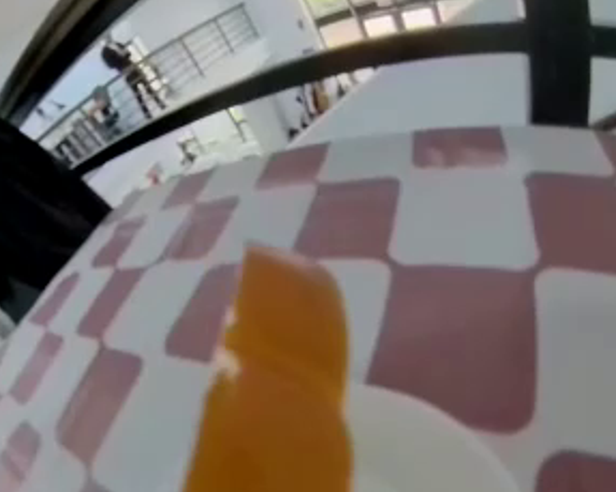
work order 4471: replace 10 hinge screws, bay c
Q1. From this vantage point, how far off is the red-and-white checked tablecloth at (473, 314)?
A1. 154mm.

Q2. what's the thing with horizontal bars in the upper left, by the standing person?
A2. a metal railing

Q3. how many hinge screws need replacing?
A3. 10 hinge screws

Q4. Is the spot at pixel (56, 80) nearer to the camera than the spot at pixel (187, 179), or the other way round?
A4. The spot at pixel (187, 179).

Q5. So how far is the red-and-white checked tablecloth at (473, 314) from the spot at pixel (187, 293)?
A5. 181mm.

Q6. Kindly provide the distance between the spot at pixel (155, 465) and the spot at pixel (56, 80).
A6. 634mm.

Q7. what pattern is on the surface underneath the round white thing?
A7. red and white checks

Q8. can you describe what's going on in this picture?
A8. a blurry orange object is held close to the camera above a table with a red and white checked surface, with something round and white beneath it. behind a dark railing there's a bright, white-walled indoor space. a person stands near another railing in the upper left.

